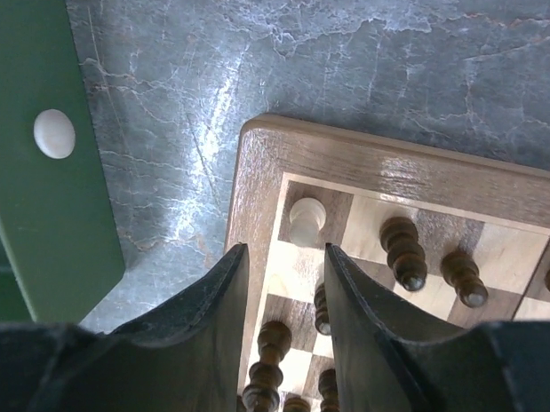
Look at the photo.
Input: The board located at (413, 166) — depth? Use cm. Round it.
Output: Roughly 16 centimeters from the viewpoint.
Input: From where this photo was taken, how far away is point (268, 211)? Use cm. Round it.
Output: About 18 centimeters.
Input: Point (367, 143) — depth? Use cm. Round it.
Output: Approximately 16 centimeters.
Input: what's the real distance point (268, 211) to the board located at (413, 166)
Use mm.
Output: Looks like 68 millimeters.
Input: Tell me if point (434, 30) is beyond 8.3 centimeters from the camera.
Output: Yes.
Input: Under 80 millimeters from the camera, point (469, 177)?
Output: No.
